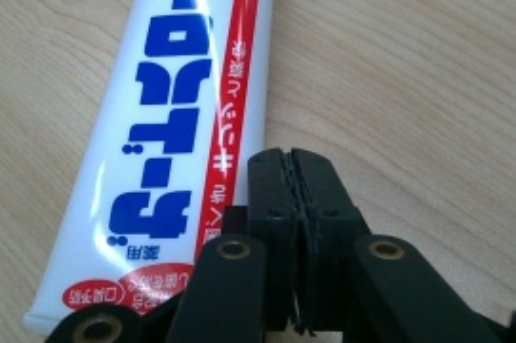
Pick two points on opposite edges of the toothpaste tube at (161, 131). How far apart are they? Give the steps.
Real size ≈ 4.1 cm
Edge pixels: (101, 111), (245, 160)
Size in the image = √((245 - 101)² + (160 - 111)²) = 152 px
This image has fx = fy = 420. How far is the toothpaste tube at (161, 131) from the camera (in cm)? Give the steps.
Depth = focal length · real size / size in the image = 420 · 4.1 / 152 = 11.3 cm
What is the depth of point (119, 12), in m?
0.153
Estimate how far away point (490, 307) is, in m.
0.111
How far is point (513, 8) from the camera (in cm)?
14.6
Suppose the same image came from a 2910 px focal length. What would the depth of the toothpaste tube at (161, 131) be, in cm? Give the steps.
Depth = focal length · real size / size in the image = 2910 · 4.1 / 152 = 78.5 cm
